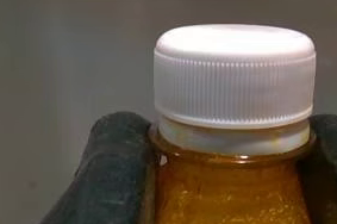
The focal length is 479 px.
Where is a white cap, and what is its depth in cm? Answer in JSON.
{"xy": [233, 77], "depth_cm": 7.2}
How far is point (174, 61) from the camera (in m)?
0.075
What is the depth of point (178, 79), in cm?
7.5
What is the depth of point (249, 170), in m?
0.078
